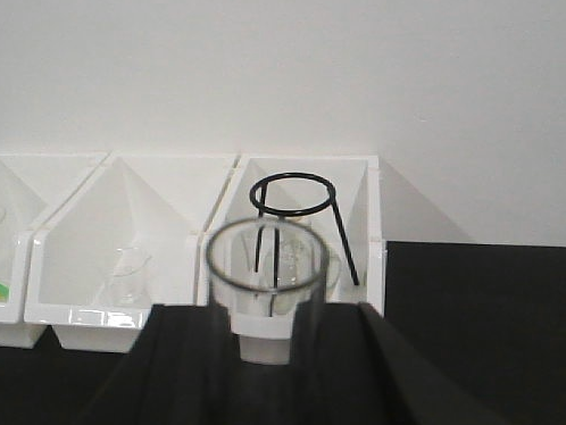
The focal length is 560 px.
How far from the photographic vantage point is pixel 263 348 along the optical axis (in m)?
0.103

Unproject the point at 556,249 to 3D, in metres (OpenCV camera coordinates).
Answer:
(0.309, 0.041, 0.660)

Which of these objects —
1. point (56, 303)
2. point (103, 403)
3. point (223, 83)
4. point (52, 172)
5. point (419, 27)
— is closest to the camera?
point (103, 403)

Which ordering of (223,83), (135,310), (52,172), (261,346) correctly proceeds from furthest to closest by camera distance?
1. (52,172)
2. (223,83)
3. (135,310)
4. (261,346)

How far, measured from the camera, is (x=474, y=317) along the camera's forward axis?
0.567 meters

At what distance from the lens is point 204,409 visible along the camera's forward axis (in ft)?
0.271

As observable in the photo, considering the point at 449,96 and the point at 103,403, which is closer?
the point at 103,403

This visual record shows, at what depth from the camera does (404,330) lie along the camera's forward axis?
0.556 metres

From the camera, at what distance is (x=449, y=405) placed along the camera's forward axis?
8.0cm

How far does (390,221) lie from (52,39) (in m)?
0.437

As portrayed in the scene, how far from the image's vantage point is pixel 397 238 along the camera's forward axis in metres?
0.689

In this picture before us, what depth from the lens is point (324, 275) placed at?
0.111 meters

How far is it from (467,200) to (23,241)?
0.470 metres

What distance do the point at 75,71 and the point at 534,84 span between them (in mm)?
490

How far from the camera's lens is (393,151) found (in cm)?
63.2

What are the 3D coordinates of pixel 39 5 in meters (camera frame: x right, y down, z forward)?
(-0.262, -0.223, 0.592)

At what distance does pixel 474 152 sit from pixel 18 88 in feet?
1.714

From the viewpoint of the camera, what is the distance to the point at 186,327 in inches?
4.08

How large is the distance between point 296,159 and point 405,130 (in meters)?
0.124

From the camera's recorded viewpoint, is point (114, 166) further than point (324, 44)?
Yes

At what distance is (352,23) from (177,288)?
338 millimetres

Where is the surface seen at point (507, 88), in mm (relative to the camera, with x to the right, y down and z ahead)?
(227, -127, 582)
